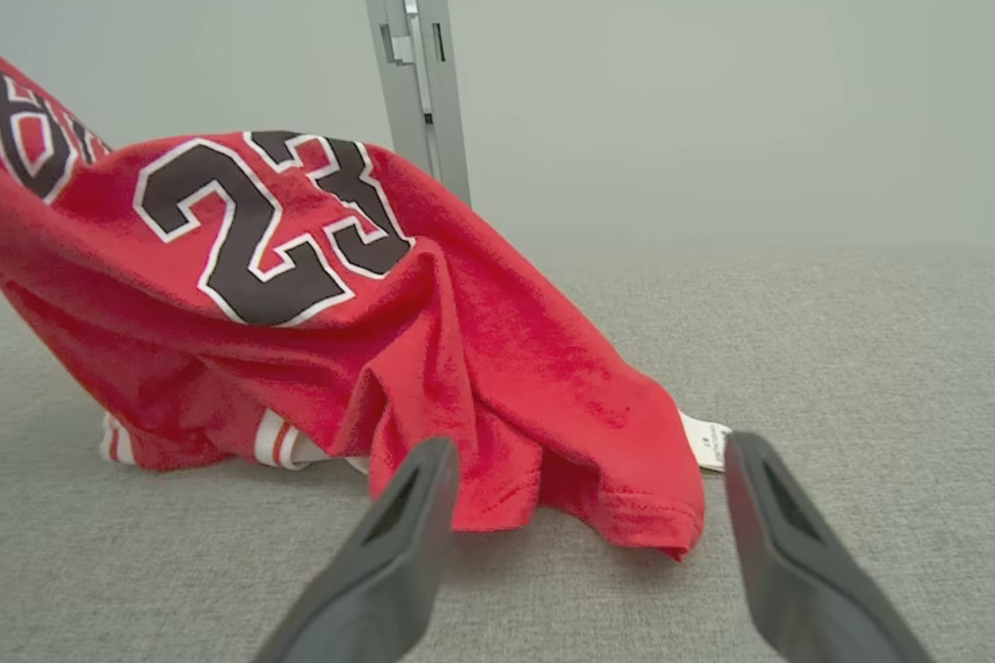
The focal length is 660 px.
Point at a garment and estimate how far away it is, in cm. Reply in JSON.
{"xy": [258, 282], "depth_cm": 23.4}
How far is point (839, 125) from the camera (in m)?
0.718
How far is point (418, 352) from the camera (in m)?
0.240
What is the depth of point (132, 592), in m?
0.232
